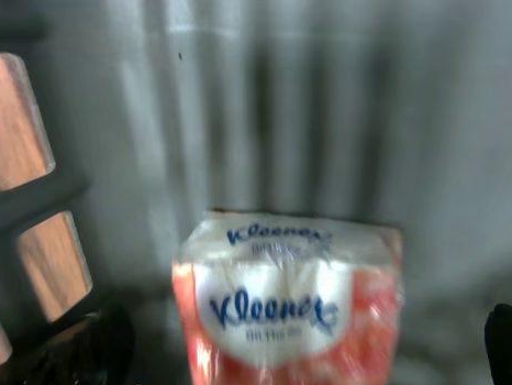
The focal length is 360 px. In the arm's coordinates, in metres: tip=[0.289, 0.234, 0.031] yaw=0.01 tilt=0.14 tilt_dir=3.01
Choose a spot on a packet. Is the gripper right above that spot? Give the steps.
Packet: pixel (289, 285)
Going straight down, the gripper lands at: (307, 325)
Offset right in the picture: about -0.003 m
Offset up in the picture: about 0.020 m
Picture right, in the arm's axes = (cos(yaw), sin(yaw)) = (cos(0.01), sin(0.01)) = (1.000, 0.010)
Picture up, in the arm's axes = (-sin(yaw), cos(yaw)) = (-0.010, 1.000)
Move = offset right * picture right + offset up * picture up = -0.003 * (1.000, 0.010) + 0.020 * (-0.010, 1.000) = (-0.003, 0.020) m
New position = tip + move = (0.289, 0.234) + (-0.003, 0.020) = (0.286, 0.254) m
Distance to move = sqrt((-0.003)^2 + 0.020^2) = 0.02022 m
Lined up (within 0.02 m)? 0.02022 >= 0.02, so no
